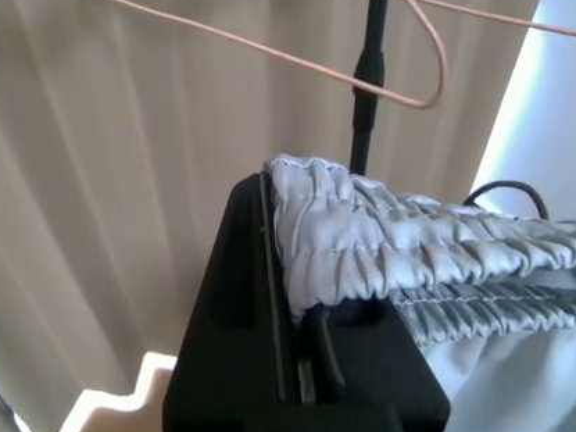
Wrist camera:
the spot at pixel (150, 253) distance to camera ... 79.7 centimeters
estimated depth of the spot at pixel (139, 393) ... 101.4 centimeters
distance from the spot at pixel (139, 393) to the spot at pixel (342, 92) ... 79.5 centimeters
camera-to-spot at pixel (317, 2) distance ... 72.0 centimeters
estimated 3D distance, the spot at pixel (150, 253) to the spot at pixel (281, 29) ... 44.1 centimeters
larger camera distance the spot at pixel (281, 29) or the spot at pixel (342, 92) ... the spot at pixel (342, 92)
